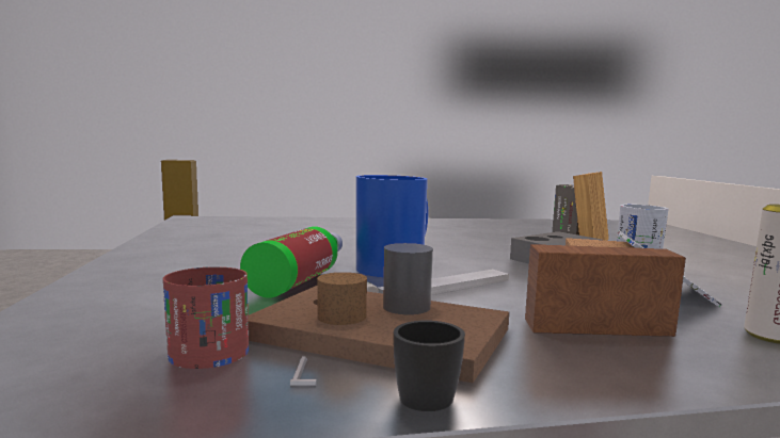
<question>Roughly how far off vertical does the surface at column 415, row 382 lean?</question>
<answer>8°</answer>
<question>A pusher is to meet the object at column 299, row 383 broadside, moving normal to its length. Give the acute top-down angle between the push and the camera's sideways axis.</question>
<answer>0°</answer>
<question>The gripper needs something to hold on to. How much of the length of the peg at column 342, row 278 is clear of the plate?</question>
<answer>3.7 cm</answer>
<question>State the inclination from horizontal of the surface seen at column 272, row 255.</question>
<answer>90°</answer>
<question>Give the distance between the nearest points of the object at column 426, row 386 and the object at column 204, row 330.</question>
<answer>13.8 cm</answer>
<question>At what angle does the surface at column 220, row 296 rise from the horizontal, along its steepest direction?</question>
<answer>90°</answer>
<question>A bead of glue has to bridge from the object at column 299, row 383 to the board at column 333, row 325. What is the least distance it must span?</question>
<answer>1.8 cm</answer>
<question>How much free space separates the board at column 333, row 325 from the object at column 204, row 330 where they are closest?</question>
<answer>0.5 cm</answer>
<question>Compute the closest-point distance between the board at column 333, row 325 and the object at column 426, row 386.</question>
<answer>1.4 cm</answer>
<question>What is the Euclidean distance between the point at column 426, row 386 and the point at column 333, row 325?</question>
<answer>14.3 cm</answer>
